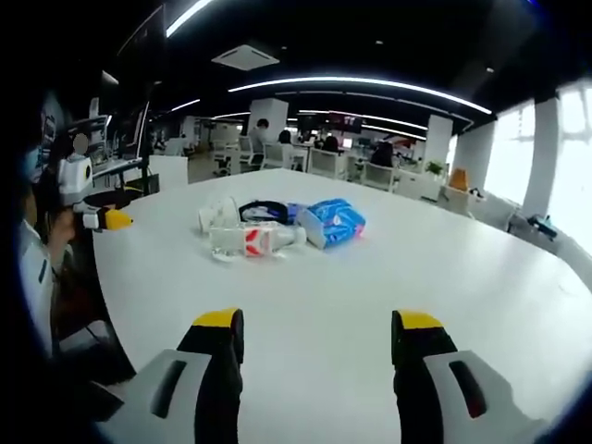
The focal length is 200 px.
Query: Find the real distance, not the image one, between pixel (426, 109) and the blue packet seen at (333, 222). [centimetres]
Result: 627.1 cm
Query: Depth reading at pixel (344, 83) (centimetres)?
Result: 417.3 cm
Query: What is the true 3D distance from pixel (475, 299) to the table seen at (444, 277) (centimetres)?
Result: 9.3 cm
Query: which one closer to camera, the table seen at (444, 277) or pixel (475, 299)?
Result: pixel (475, 299)
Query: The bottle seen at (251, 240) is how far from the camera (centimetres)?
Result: 33.0 cm
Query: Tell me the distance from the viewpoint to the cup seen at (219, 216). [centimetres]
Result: 37.9 cm
